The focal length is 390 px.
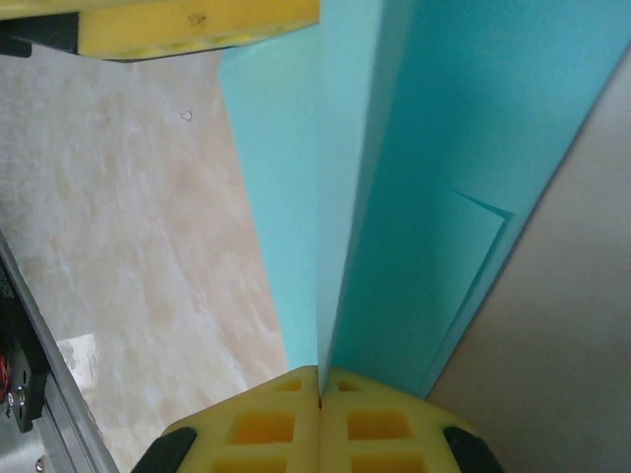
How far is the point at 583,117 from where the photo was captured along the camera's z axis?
0.06 meters

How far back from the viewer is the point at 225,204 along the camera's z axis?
12.3 cm

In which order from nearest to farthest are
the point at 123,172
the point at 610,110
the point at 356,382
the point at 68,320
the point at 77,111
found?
the point at 610,110 < the point at 356,382 < the point at 123,172 < the point at 77,111 < the point at 68,320

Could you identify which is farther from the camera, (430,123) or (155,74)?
(155,74)

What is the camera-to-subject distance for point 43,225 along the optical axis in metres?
0.24

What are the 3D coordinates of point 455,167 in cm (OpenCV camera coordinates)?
(2.6, -1.4, 7.4)

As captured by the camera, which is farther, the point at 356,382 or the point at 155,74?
the point at 155,74

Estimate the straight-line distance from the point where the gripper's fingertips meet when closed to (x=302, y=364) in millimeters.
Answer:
13

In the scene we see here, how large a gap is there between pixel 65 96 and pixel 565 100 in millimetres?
234

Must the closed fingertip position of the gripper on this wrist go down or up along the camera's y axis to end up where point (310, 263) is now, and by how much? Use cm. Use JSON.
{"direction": "up", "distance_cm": 2.9}

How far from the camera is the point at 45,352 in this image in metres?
0.26

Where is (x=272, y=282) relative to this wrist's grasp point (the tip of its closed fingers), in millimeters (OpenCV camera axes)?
(-13, -23, 18)

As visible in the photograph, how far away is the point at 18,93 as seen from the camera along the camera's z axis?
0.865 feet

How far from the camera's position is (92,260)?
19.5 centimetres

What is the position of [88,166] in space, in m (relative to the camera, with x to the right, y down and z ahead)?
(-0.114, -0.037, 0.192)

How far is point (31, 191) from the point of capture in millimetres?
257

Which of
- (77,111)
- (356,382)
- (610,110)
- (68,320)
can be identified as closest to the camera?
(610,110)

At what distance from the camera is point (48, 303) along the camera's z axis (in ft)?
0.81

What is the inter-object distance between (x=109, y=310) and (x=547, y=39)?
0.640 feet

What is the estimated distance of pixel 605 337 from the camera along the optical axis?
6.2 cm

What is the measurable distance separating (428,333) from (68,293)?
0.717ft

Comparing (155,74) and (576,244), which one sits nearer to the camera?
(576,244)

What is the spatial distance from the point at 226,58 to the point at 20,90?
22.9 cm

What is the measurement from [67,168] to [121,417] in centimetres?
13.4

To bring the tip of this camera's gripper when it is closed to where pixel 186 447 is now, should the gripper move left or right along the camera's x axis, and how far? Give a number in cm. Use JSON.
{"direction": "left", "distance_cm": 2.0}

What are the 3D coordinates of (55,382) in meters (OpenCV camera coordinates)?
(-0.169, 0.092, 0.249)
